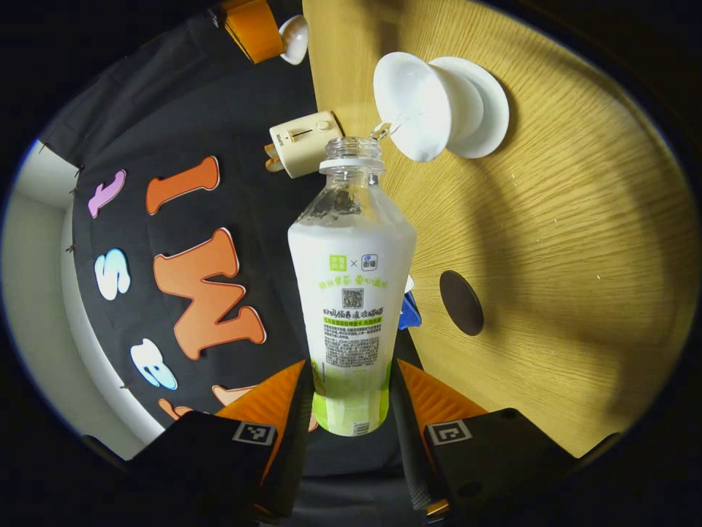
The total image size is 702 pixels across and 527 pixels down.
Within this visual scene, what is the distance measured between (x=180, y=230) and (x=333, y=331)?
2.275ft

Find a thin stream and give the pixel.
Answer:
(393, 129)

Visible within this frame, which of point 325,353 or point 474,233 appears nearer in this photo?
point 325,353

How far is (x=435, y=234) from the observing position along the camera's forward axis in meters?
0.293

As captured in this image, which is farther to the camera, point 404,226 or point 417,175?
point 417,175

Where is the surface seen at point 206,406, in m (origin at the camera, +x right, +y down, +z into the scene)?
(-0.490, 0.551, 0.536)

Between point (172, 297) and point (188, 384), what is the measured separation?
342mm

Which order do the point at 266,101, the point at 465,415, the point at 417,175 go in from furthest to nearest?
1. the point at 266,101
2. the point at 417,175
3. the point at 465,415

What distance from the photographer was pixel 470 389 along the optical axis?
1.056ft

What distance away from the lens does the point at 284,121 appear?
520 mm

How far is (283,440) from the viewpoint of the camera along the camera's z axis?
0.198 feet

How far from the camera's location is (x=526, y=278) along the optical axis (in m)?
0.155

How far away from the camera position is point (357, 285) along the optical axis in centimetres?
9.0

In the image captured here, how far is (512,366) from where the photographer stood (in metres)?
0.196

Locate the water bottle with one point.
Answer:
[351, 292]

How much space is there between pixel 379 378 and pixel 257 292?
1.787 feet

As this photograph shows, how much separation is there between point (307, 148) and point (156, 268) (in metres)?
0.606

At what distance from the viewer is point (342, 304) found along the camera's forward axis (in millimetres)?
94

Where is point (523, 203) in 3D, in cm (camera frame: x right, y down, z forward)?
(12.4, -5.0, 12.9)
